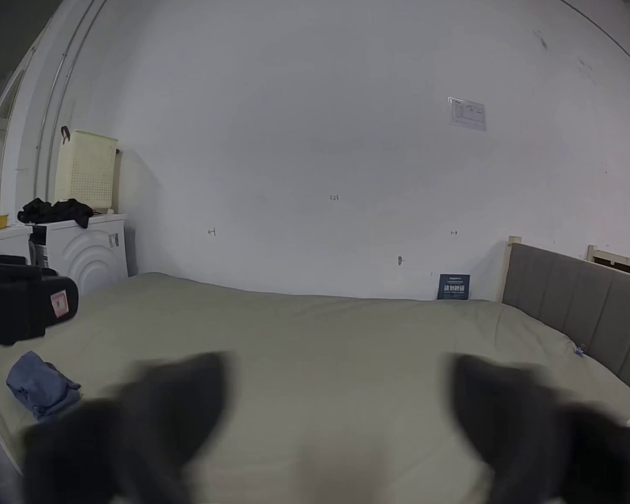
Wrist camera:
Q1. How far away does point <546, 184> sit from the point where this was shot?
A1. Somewhere near 37.1 in.

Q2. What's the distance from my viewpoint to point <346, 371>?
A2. About 22.6 in.

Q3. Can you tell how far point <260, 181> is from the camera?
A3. That's 46.0 in.

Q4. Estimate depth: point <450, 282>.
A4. It's about 44.0 in away.

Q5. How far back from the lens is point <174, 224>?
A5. Around 50.2 in.

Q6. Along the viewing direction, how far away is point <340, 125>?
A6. It's roughly 42.1 in from the lens.

